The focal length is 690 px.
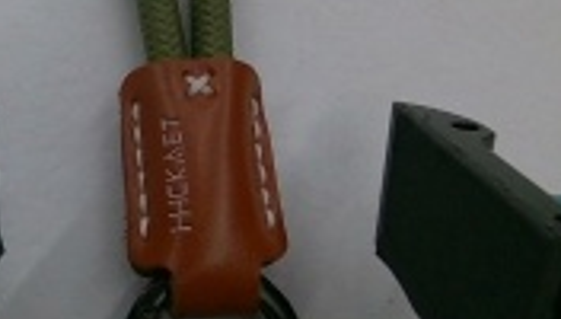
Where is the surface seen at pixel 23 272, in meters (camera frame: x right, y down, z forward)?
(-0.041, 0.018, 0.106)

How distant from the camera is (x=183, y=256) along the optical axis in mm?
100

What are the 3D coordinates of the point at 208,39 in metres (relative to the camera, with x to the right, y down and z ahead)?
(-0.012, -0.020, 0.117)

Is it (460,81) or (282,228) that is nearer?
(282,228)

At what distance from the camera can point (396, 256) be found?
97 mm

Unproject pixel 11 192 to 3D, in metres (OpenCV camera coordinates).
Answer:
(-0.044, 0.006, 0.109)

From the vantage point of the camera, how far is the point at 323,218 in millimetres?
122

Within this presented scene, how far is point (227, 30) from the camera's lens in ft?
0.389

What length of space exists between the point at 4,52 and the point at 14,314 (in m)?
0.045

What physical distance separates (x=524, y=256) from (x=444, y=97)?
6.5cm

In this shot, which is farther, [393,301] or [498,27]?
[498,27]

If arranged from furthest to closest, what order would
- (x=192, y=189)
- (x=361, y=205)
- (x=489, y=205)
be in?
(x=361, y=205) > (x=192, y=189) > (x=489, y=205)

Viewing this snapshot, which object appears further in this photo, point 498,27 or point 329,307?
point 498,27

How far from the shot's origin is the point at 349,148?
0.126 m

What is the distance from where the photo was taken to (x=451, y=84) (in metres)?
0.135

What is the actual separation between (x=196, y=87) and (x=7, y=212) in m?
0.037

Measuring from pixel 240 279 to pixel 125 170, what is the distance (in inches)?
0.95

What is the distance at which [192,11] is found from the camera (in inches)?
4.71

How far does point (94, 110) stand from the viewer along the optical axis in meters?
0.116

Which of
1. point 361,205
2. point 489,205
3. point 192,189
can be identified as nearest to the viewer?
point 489,205

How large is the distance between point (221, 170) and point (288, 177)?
2.0cm

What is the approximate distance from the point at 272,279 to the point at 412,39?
0.053 meters

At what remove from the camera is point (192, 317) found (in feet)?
0.334
